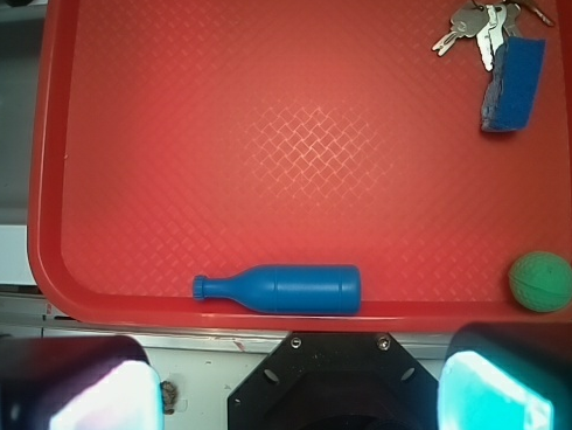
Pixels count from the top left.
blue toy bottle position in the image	(279, 288)
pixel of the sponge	(514, 84)
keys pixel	(493, 19)
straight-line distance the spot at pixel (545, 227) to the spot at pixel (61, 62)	0.40 meters
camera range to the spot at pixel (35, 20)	0.32 meters
